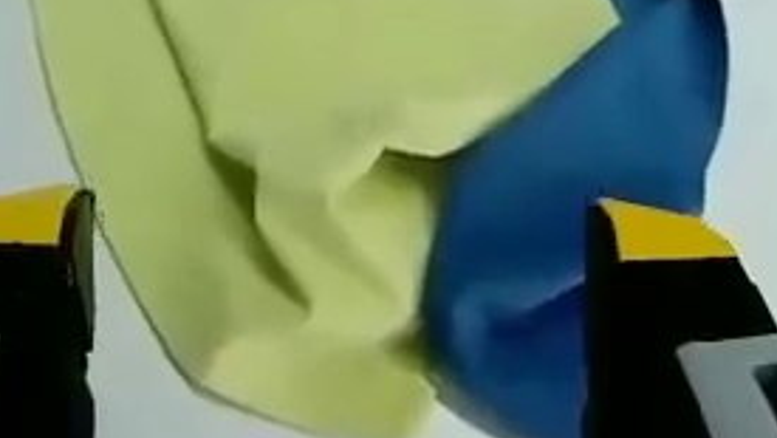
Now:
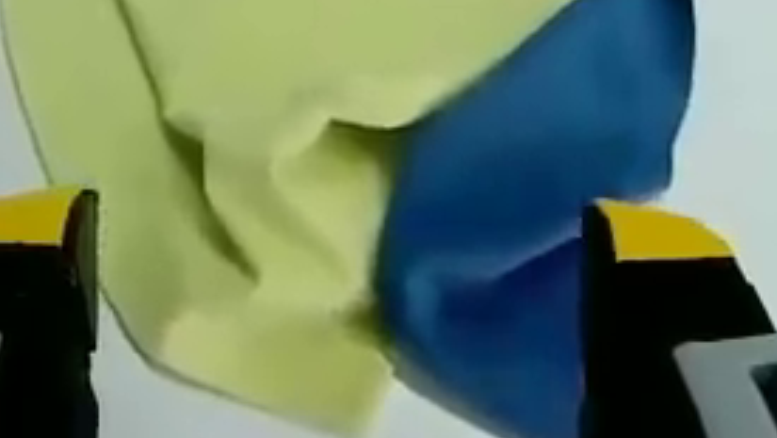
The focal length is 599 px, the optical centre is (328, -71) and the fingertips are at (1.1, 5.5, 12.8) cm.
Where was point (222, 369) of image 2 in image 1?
[267, 394]
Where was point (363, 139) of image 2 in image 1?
[409, 167]
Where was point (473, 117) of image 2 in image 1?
[515, 145]
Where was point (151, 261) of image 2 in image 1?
[193, 282]
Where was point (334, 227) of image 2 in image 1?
[383, 254]
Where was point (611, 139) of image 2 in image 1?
[648, 167]
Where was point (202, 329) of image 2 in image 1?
[249, 355]
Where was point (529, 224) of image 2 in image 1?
[570, 252]
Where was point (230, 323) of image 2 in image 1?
[280, 351]
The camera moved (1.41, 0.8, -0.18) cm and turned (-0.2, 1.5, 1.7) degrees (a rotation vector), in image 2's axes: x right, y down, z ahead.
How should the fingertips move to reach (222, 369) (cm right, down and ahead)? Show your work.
In image 1: (267, 394)
Lens distortion: too large to triangulate
Estimated depth ≈ 14.2 cm
Right of the camera ≈ -3.2 cm
Down from the camera ≈ 13.2 cm
Offset = (right, down, depth) - fingertips = (-3.2, 13.2, 14.2) - (1.1, 5.5, 12.8) = (-4.3, 7.7, 1.4) cm
Is that point where the fingertips would close? no
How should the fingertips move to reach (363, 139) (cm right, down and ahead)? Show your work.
In image 1: (409, 167)
Lens distortion: too large to triangulate
Estimated depth ≈ 20.5 cm
Right of the camera ≈ 1.2 cm
Down from the camera ≈ 7.5 cm
Offset = (right, down, depth) - fingertips = (1.2, 7.5, 20.5) - (1.1, 5.5, 12.8) = (0.1, 2.0, 7.7) cm
Is that point where the fingertips would close? no
